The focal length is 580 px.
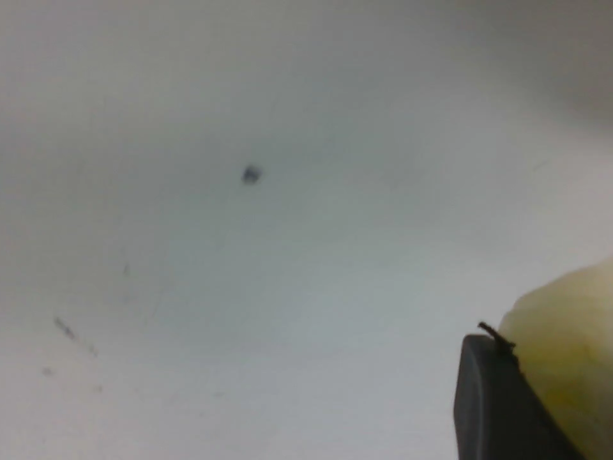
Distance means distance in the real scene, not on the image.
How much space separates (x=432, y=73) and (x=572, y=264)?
7.5 cm

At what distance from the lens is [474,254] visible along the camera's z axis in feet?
0.57

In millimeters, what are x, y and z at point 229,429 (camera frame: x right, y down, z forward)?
(-24, 63, 183)

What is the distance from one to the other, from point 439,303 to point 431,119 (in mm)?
57

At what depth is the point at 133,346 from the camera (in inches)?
6.78

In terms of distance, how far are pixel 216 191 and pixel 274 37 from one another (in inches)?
1.72

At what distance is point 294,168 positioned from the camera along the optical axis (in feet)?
0.53

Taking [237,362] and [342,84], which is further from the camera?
[237,362]

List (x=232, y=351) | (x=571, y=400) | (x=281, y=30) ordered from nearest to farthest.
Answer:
(x=571, y=400), (x=281, y=30), (x=232, y=351)

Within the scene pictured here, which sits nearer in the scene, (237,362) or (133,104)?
(133,104)

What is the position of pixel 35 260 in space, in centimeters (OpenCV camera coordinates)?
(-7.4, 0.8, 16.2)

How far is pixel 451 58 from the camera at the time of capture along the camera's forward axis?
0.15m

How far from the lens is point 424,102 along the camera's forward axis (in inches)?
6.18

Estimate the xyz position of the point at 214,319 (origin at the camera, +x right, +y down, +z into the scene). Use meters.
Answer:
(-0.027, 0.027, 0.172)

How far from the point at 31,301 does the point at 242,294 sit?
0.06 m

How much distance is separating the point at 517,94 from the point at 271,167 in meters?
0.07

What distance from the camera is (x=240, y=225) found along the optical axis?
0.16 metres

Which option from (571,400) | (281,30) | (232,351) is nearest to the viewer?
(571,400)

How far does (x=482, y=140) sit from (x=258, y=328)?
0.280 feet

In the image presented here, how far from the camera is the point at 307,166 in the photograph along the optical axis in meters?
0.16

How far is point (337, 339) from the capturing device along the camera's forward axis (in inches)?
6.99

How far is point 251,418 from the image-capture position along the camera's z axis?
0.600ft

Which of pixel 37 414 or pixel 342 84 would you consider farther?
pixel 37 414
